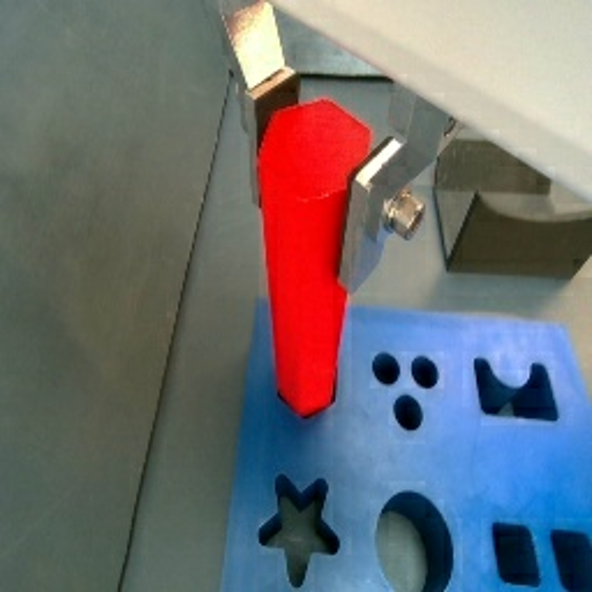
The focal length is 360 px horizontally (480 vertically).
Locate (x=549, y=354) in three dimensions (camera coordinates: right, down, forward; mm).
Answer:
(184, 30, 253)

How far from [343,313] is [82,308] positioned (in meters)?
0.198

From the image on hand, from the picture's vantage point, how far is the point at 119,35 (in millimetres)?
352

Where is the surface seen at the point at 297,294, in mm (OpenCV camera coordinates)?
(3, -1, 147)

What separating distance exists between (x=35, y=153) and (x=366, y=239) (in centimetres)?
26.3

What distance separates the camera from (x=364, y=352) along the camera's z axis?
257 millimetres

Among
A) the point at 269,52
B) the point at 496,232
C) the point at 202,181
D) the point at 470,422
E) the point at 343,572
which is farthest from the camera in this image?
the point at 202,181

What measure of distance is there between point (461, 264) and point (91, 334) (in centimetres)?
32.0

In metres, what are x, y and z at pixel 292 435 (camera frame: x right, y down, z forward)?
(0.002, 0.067, 0.234)

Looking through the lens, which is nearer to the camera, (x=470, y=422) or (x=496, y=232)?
(x=470, y=422)

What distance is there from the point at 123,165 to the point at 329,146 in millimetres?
257

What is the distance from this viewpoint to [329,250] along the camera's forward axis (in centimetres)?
13.3

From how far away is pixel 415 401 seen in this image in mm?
242

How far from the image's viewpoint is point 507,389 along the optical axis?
0.248 meters

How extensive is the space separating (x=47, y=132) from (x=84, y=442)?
0.178 metres

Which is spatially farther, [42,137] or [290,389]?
[42,137]

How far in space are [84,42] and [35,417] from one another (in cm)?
24.7

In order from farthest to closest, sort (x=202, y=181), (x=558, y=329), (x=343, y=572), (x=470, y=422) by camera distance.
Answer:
1. (x=202, y=181)
2. (x=558, y=329)
3. (x=470, y=422)
4. (x=343, y=572)

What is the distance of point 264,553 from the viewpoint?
0.206m

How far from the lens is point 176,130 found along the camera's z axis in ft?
1.263

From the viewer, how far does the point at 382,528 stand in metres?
0.247

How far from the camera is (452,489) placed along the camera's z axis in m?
0.217

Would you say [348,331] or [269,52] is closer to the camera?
[269,52]
